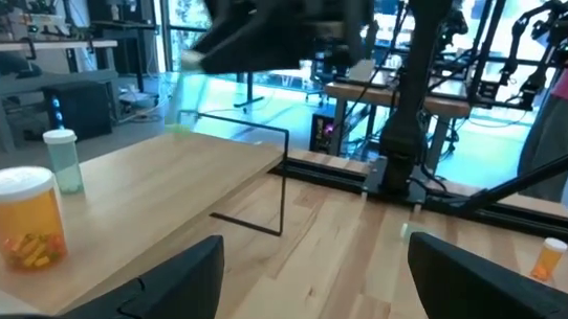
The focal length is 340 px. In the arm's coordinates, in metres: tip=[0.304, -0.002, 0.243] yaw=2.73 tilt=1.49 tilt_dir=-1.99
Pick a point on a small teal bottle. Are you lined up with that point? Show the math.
Small teal bottle: pixel (59, 138)
Going straight down, the gripper lands: below the picture
Error right in the picture: about -0.224 m
Error up in the picture: about 0.222 m
Picture right, in the arm's axes = (cos(yaw), sin(yaw)) = (cos(2.73), sin(2.73)) = (-0.916, 0.400)
Picture up, in the arm's axes = (-sin(yaw), cos(yaw)) = (-0.400, -0.916)
Move = error right * picture right + error up * picture up = -0.224 * (-0.916, 0.400) + 0.222 * (-0.400, -0.916) = (0.116, -0.293) m
Target = tip + move = (0.304, -0.002) + (0.116, -0.293) = (0.420, -0.295) m
Length of the move = sqrt(0.116^2 + (-0.293)^2) = 0.315 m
Lined up (within 0.02 m)? 0.315 >= 0.02, so no
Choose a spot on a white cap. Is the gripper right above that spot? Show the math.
White cap: pixel (11, 185)
Going straight down, the gripper lands: below the picture
Error right in the picture: about -0.186 m
Error up in the picture: about 0.109 m
Picture right, in the arm's axes = (cos(yaw), sin(yaw)) = (cos(2.73), sin(2.73)) = (-0.916, 0.400)
Picture up, in the arm's axes = (-sin(yaw), cos(yaw)) = (-0.400, -0.916)
Move = error right * picture right + error up * picture up = -0.186 * (-0.916, 0.400) + 0.109 * (-0.400, -0.916) = (0.127, -0.174) m
Target = tip + move = (0.304, -0.002) + (0.127, -0.174) = (0.431, -0.176) m
Length of the move = sqrt(0.127^2 + (-0.174)^2) = 0.215 m
Lined up (within 0.02 m)? 0.215 >= 0.02, so no
